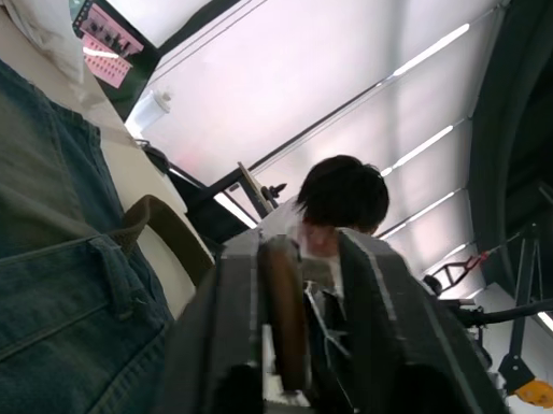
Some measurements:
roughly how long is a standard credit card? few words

About 8.5 cm

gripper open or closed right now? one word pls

Open

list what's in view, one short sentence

There are blue jeans, a brown strap, a dark-haired person, a clear bottle, pink papers, ceiling lights and the dark gripper jaws.

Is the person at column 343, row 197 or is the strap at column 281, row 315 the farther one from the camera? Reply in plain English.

Of the person at column 343, row 197 and the strap at column 281, row 315, the camera is farther from the person.

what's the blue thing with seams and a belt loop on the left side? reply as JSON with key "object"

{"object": "denim jeans"}

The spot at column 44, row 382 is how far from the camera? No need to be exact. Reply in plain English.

The spot at column 44, row 382 sits 18 centimetres from the camera.

